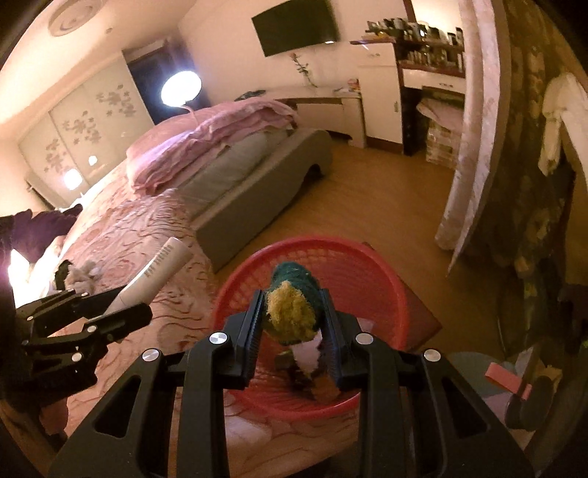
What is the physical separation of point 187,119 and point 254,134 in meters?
0.642

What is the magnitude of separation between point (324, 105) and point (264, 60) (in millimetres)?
1245

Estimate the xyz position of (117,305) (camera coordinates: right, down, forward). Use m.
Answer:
(-0.129, 0.047, 0.125)

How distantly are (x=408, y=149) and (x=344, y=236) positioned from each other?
88.4cm

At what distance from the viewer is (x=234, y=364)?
2.69 inches

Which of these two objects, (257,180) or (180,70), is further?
(180,70)

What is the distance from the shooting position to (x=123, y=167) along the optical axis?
1562mm

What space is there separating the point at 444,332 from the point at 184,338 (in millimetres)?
752

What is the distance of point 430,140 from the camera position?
1114 millimetres

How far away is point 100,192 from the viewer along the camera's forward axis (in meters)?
1.346

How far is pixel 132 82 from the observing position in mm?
2254

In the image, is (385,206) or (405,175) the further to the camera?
(405,175)

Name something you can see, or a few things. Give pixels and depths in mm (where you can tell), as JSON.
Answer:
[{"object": "bed", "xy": [121, 235], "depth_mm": 337}, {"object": "bright round lamp", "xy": [180, 88], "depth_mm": 862}, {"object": "dark television", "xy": [296, 26]}]

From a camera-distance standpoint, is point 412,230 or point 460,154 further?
point 412,230

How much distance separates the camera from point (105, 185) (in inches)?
55.85

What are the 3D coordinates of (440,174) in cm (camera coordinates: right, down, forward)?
(89.8, -40.5, 111.1)

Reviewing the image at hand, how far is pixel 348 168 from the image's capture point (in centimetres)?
135.5

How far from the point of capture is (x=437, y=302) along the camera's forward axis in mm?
663
